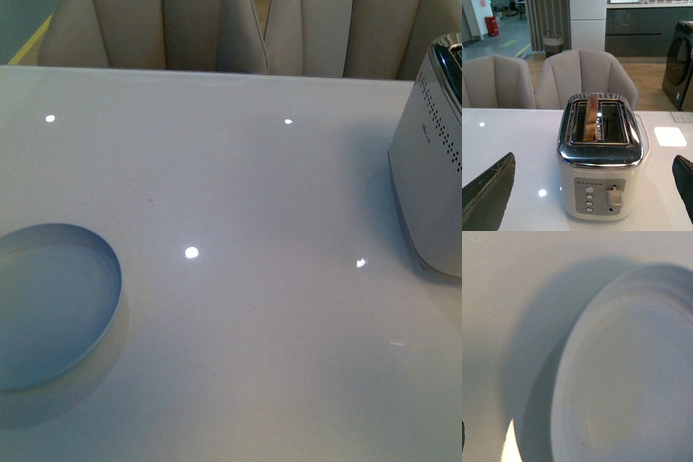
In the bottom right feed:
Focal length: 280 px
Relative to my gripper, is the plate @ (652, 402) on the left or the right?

right

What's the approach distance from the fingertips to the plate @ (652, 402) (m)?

0.101m

